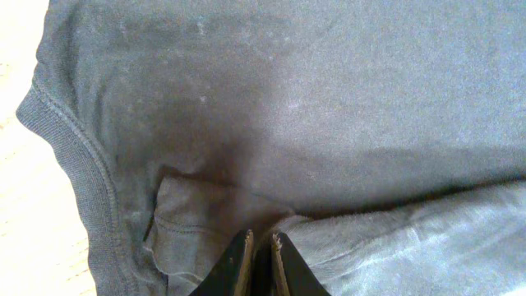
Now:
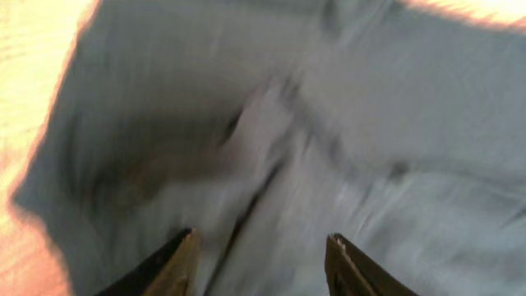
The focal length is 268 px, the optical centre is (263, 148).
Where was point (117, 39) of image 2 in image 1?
out of view
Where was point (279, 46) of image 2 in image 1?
out of view
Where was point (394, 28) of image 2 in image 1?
out of view
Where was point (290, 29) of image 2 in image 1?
out of view
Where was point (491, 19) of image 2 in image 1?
out of view
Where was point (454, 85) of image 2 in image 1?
out of view
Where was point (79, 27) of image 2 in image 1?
out of view
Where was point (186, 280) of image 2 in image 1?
on the gripper
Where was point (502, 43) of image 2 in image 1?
out of view
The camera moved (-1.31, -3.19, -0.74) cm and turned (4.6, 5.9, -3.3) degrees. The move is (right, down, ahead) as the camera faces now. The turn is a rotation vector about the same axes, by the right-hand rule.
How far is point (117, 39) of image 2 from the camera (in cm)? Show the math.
In image 1: out of view, so can't triangulate
Depth by eye ≈ 13.3 cm
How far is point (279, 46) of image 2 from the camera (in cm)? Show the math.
In image 1: out of view, so can't triangulate
Depth by eye ≈ 15.0 cm
